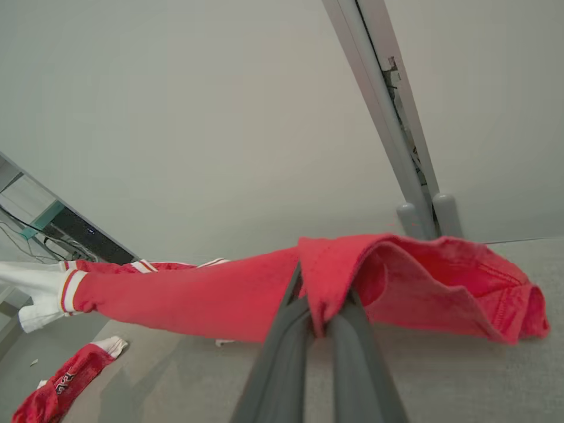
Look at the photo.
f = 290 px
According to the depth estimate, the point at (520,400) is 17.2 centimeters from the camera.
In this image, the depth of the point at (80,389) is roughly 44.7 centimeters.
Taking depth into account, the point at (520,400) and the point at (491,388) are 2.0 centimeters apart.
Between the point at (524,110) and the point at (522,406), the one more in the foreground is the point at (522,406).
